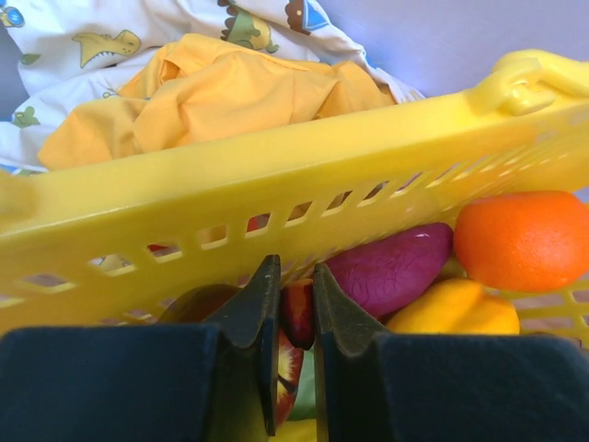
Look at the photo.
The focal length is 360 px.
In the actual world, the spot at pixel (306,233) is how far from the dinosaur-print cloth at (83,46) in m? Round it.
Around 0.25 meters
please estimate depth for the yellow cloth at (212,92)
Answer in m. Round it.
Around 0.20 meters
How far is the spot at pixel (392,183) to the yellow cloth at (212,92) in m? Round it.
Around 0.12 meters
Compute the depth of the dinosaur-print cloth at (83,46) in camera coordinates. Answer in m. Round it.
Around 0.28 meters
Along the viewing direction, how far away is the spot at pixel (392,183) in m? Round it.
Around 0.13 meters
Which is closer to the camera if you compare the spot at pixel (306,233) and the spot at pixel (363,48)?
The spot at pixel (306,233)
What is the direct line distance between the spot at pixel (280,178) and the spot at pixel (507,56) in m? Round it.
Around 0.08 meters
What is the depth value of the spot at pixel (34,75) in m? Round it.
Around 0.29 meters
